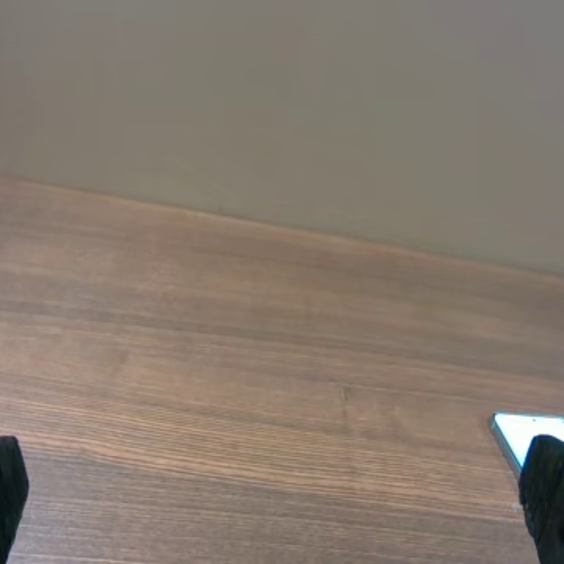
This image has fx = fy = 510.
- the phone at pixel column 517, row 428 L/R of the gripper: Right
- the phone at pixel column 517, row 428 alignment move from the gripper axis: 17.8 cm to the right / 18.9 cm down
